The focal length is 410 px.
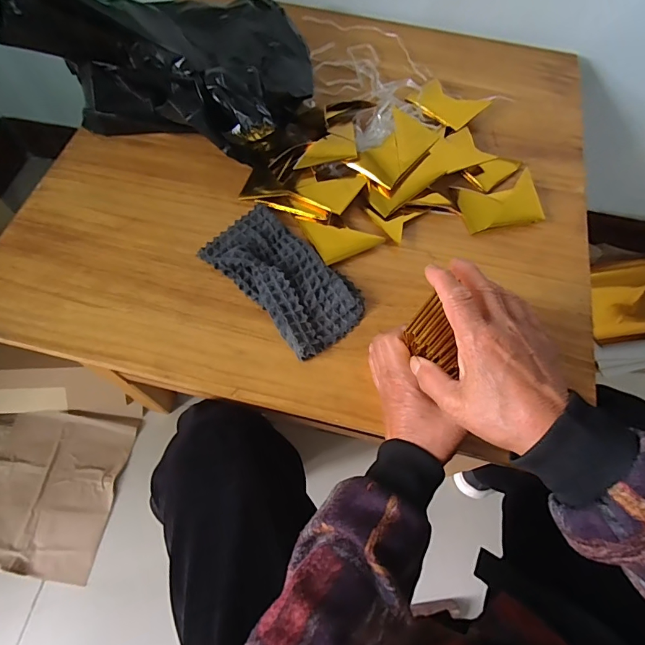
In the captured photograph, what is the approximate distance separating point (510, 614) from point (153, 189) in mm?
586

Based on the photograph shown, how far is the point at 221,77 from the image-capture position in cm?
45.5

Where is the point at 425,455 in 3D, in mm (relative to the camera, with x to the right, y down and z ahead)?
(81, 105, 322)

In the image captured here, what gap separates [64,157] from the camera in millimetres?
533

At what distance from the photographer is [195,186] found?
0.516 m

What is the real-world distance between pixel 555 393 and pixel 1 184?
1366 mm

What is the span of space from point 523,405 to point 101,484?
0.787 meters

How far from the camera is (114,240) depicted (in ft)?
1.571

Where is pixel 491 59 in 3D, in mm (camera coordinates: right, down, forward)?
(267, -418, 652)

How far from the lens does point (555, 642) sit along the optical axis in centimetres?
33.9

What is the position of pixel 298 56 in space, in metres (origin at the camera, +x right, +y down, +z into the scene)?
(-0.032, -0.353, 0.545)

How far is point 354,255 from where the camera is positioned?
1.564ft

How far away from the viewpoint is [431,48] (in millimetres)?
668

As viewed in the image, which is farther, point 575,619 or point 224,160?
point 224,160

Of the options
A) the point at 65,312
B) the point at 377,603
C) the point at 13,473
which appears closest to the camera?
the point at 377,603

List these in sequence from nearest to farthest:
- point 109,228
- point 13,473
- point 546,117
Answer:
point 109,228 → point 546,117 → point 13,473

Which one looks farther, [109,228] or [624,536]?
[109,228]

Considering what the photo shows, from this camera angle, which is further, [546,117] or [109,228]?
[546,117]

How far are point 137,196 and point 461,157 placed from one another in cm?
40.4

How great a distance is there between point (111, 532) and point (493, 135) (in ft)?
2.986

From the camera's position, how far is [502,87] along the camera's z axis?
623 millimetres

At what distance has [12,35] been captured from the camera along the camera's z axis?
40.2 cm

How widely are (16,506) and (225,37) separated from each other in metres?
0.856
